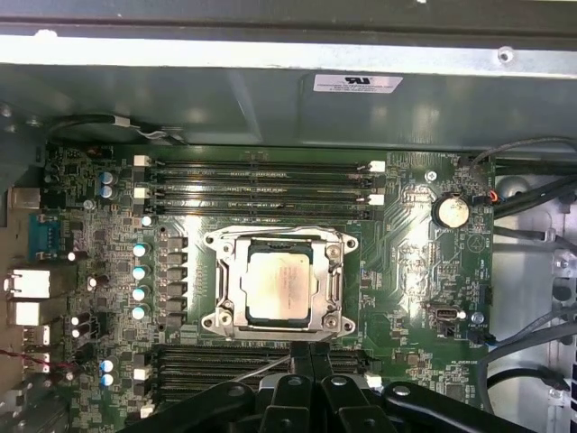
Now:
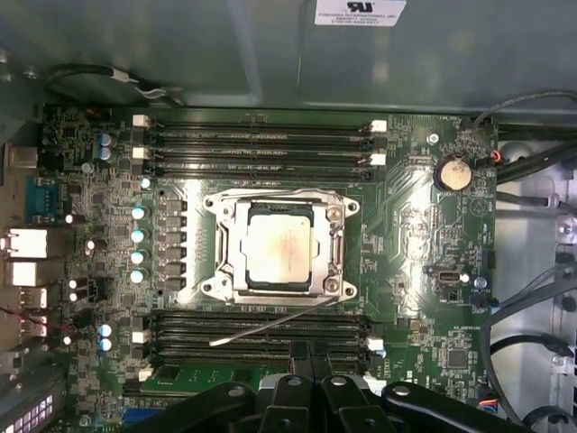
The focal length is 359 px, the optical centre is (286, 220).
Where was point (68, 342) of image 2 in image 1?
[70, 378]
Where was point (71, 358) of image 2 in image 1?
[74, 392]
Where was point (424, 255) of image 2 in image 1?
[421, 291]
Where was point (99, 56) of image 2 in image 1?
[101, 108]
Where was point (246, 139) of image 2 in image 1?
[246, 177]
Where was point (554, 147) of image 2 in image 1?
[552, 182]
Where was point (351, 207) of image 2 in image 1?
[349, 244]
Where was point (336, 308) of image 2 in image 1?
[335, 343]
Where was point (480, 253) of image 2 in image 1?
[478, 288]
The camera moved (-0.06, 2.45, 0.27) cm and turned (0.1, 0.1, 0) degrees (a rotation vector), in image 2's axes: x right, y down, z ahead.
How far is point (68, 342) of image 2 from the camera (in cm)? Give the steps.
Same point in image 1: (70, 378)
Lens distortion: small
With the camera's turn undone = (70, 378) rotated by (-0.1, -0.1, 0) degrees = (69, 379)
Parallax in y = 379 - 342 = 37 px
Pixels from centre = 379 - 220 = 159 px
Depth = (focal length × move down - pixels from centre × move ahead) / parallax = (359 × 2.45 - 159 × 0.27) / 37 = (879.55 - 42.93) / 37 = 836.62 / 37 = 22.6 cm
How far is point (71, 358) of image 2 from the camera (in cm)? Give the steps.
Same point in image 1: (74, 392)
Lens distortion: small
With the camera's turn undone = (74, 392) rotated by (-0.1, -0.1, 0) degrees = (73, 393)
Parallax in y = 393 - 358 = 35 px
Pixels from centre = 393 - 220 = 173 px
Depth = (focal length × move down - pixels from centre × move ahead) / parallax = (359 × 2.45 - 173 × 0.27) / 35 = (879.55 - 46.71) / 35 = 832.84 / 35 = 23.8 cm
